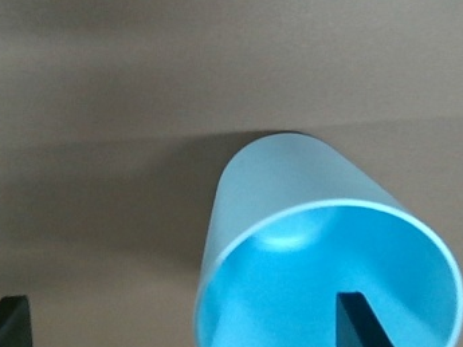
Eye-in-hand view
Input: Say whether the arm needs to shift left or right to align with the blue cup near (303, 231).
Output: Right.
Input: How far must I push the gripper forward so the fingertips line up with the blue cup near (303, 231) in m?
Output: 0.065 metres.
